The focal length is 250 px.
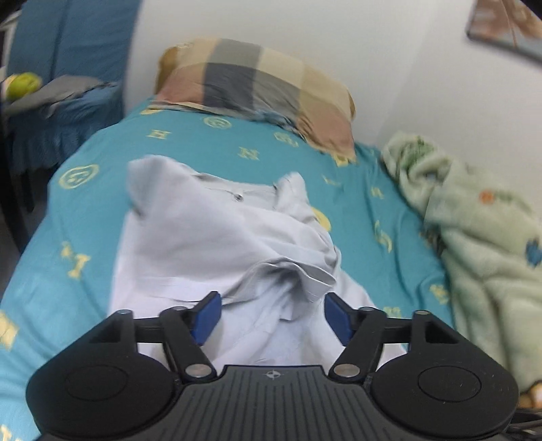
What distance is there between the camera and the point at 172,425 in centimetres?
4.2

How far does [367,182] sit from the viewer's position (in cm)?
60.5

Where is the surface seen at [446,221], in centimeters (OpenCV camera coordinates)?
(38.0, -3.6, 46.5)

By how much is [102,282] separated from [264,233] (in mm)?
150

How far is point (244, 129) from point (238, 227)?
0.463 metres

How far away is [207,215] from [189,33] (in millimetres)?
1011

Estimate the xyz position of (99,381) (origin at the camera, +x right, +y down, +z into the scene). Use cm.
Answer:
(-4.7, 3.8, 4.7)

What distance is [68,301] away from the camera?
154 millimetres

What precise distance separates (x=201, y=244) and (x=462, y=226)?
19.38 inches

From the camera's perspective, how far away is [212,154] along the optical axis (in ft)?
1.376

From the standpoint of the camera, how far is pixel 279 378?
0.060 meters

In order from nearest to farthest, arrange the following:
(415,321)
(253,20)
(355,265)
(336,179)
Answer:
1. (415,321)
2. (355,265)
3. (336,179)
4. (253,20)

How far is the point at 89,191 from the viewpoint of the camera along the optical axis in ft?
0.849

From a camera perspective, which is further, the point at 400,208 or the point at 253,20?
the point at 253,20

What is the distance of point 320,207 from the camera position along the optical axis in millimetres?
404

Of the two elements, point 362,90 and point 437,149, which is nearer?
point 437,149

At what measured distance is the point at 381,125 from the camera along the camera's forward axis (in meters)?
1.121

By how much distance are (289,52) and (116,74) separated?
725 millimetres

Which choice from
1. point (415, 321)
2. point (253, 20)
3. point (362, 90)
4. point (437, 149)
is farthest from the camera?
point (362, 90)

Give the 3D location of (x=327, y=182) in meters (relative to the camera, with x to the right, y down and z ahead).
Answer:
(0.108, -0.111, 0.491)

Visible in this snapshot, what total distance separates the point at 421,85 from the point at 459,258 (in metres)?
0.986

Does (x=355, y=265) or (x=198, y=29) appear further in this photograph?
(x=198, y=29)

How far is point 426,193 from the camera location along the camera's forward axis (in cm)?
58.5
